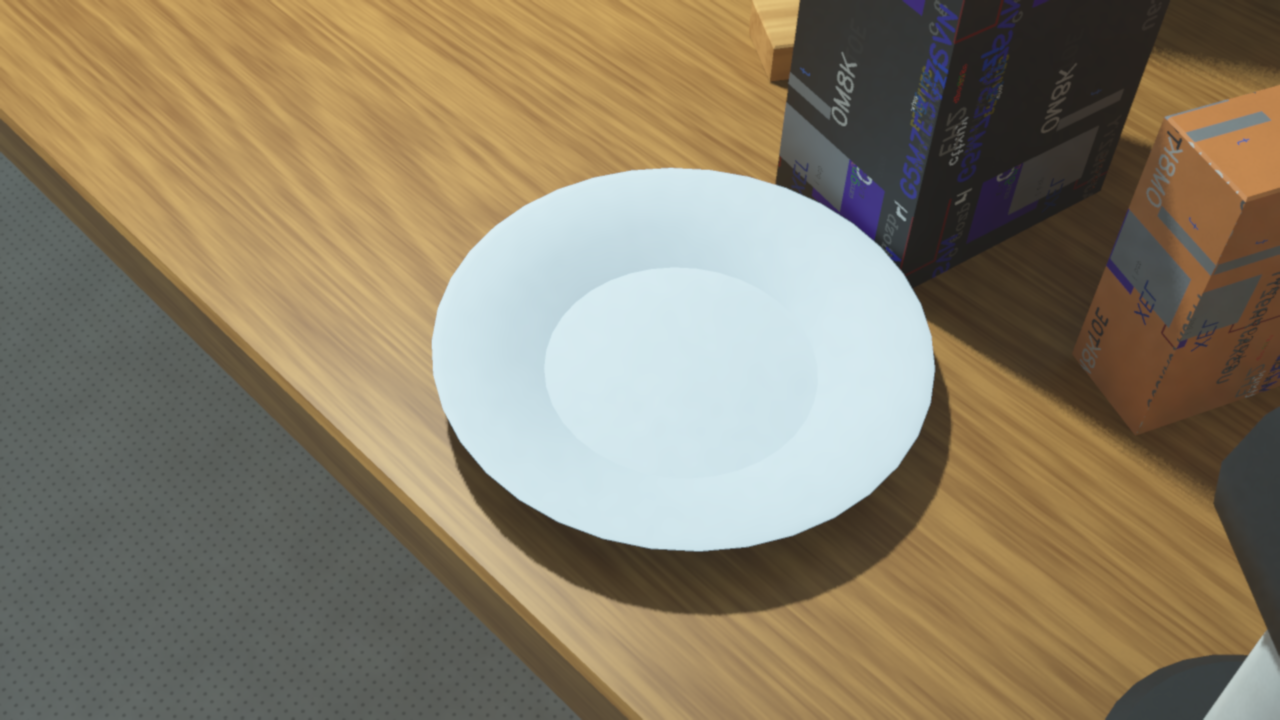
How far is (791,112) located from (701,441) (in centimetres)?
11.8

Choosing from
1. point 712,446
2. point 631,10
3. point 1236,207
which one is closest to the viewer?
point 1236,207

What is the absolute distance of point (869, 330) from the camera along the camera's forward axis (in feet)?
1.454

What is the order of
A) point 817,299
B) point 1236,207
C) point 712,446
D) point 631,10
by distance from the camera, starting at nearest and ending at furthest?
point 1236,207 → point 712,446 → point 817,299 → point 631,10

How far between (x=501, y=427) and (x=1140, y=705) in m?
0.183

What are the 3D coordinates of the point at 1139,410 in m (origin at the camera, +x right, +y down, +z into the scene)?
(0.146, 0.015, 0.429)

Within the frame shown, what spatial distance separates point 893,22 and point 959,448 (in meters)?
0.124

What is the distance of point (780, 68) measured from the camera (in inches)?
20.93

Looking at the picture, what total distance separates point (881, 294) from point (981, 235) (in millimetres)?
48

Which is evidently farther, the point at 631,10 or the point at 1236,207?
the point at 631,10

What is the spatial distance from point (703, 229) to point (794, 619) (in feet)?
0.454

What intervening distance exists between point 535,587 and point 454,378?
0.067m

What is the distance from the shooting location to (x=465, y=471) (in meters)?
0.420

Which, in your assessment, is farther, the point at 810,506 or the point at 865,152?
the point at 865,152

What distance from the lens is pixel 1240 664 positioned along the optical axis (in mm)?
348

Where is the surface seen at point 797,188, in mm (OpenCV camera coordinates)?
(53, -57, 489)

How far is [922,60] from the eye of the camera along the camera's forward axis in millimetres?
405

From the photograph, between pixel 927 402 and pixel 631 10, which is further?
pixel 631 10

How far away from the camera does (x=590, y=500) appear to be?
15.69 inches

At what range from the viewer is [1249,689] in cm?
28.9

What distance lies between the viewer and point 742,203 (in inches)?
18.66

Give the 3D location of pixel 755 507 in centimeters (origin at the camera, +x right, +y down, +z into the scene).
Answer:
(3.1, 4.0, 39.9)

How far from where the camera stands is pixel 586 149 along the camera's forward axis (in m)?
0.510
